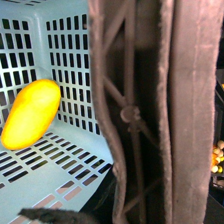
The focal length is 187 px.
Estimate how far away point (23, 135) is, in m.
0.266
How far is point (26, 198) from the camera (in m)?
0.218
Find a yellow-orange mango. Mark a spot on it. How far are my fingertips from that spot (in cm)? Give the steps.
Where the fingertips would meet: pixel (145, 154), depth ≈ 10.2 cm
Yellow-orange mango: pixel (30, 114), depth ≈ 26.6 cm
Forward = object depth - fingertip depth = 26.6 - 10.2 = 16.4 cm
Right of the fingertips ≈ -15.0 cm
Down from the fingertips ≈ -2.1 cm
Distance = √(forward² + right² + down²) = √(16.4² + (-15.0)² + (-2.1)²) = 22.3 cm
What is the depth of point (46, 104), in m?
0.277
